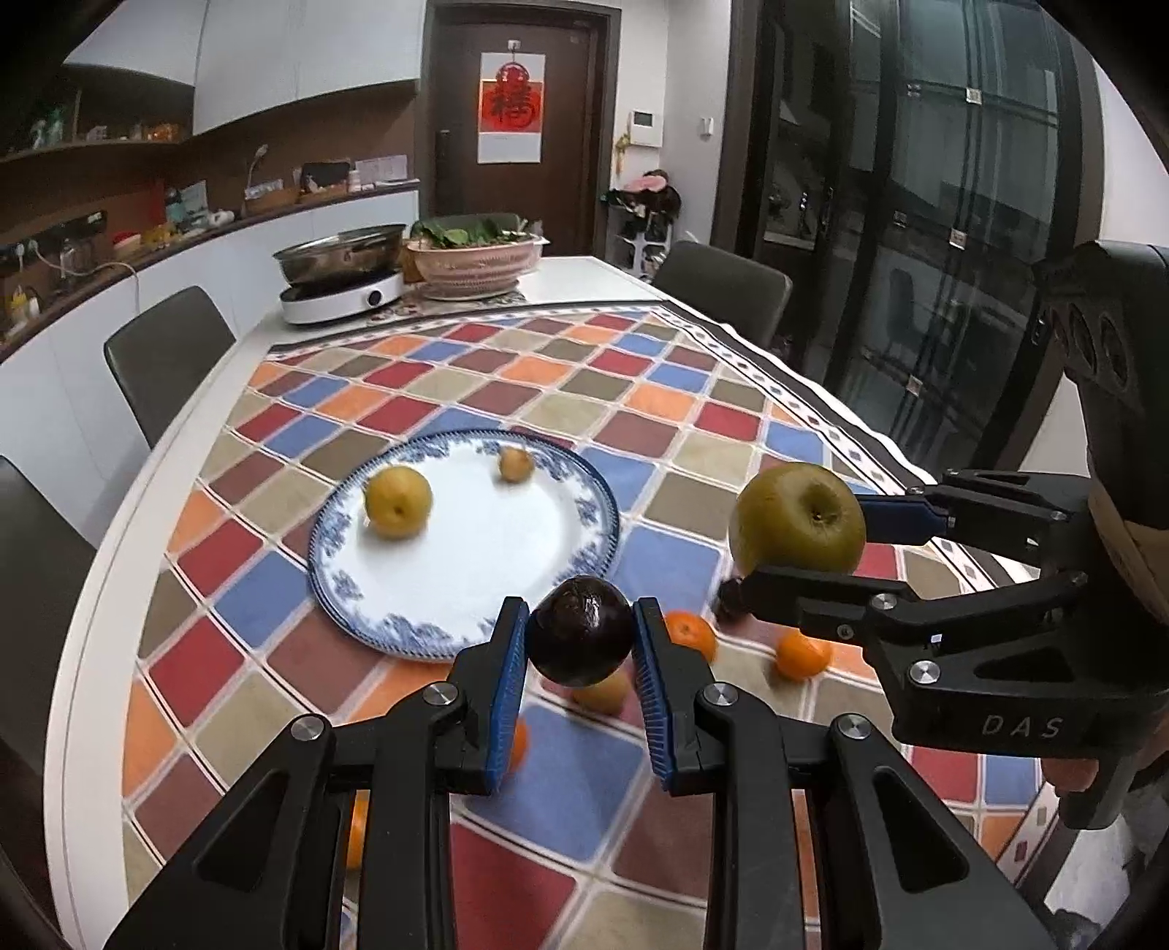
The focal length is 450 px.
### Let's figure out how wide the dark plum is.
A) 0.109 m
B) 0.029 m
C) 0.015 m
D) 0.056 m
B

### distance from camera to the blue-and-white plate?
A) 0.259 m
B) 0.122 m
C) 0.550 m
A

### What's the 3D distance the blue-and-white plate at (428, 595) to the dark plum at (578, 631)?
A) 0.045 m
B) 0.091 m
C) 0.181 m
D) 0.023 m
C

